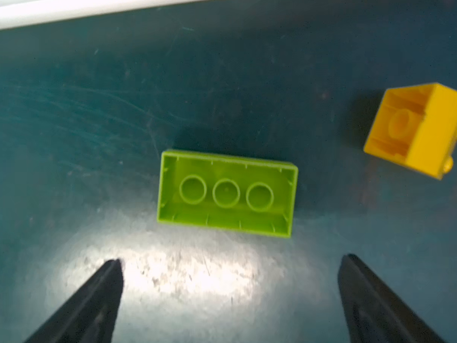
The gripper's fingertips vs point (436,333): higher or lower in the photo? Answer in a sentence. In the photo, the gripper's fingertips appear higher than point (436,333).
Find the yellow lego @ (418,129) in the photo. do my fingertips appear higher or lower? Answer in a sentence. The fingertips are lower in the photo.
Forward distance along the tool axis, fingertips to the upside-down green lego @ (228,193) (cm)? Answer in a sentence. The upside-down green lego @ (228,193) lies ahead of the gripper tips, along the gripper axis, by 3.5 centimetres.
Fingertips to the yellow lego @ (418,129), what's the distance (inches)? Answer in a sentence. Measured from the fingertips, the yellow lego @ (418,129) is 3.6 inches away.
